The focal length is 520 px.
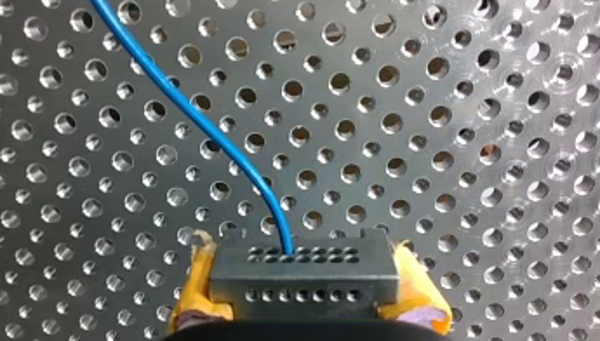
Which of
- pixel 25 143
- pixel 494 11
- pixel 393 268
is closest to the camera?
pixel 393 268

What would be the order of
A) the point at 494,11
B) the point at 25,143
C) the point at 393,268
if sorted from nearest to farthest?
the point at 393,268 → the point at 494,11 → the point at 25,143

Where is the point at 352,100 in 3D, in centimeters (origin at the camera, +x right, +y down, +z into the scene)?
(2.2, -3.0, 22.4)

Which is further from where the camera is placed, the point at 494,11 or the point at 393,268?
the point at 494,11

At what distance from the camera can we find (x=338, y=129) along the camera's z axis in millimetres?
234

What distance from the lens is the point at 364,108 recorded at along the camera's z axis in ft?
0.746

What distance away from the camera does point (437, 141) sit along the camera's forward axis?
229mm

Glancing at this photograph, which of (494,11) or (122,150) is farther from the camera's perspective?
(122,150)

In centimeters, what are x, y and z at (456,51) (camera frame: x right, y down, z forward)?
(6.4, -4.8, 21.7)

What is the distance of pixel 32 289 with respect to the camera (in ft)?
0.848

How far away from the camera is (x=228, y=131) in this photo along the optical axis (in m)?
0.230

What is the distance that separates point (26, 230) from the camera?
0.247m

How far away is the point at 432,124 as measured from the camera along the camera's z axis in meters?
0.227

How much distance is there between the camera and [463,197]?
0.237 metres

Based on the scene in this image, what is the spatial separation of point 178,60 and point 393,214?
0.384 ft

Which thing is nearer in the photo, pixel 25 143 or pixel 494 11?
pixel 494 11

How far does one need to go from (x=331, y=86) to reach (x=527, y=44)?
8.0cm

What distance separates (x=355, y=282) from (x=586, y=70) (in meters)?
0.160

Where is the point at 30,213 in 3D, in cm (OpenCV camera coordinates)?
(-12.6, 2.0, 24.4)

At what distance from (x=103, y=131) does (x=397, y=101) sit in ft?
0.421

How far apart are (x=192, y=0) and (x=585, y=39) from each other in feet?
0.525

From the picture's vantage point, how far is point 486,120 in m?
0.226
